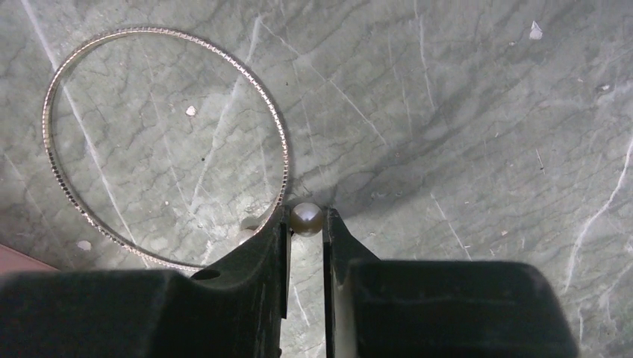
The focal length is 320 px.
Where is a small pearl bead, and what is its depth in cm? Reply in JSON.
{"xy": [304, 218], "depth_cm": 14.8}
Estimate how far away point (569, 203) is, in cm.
14.7
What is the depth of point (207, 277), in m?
0.073
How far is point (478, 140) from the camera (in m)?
0.135
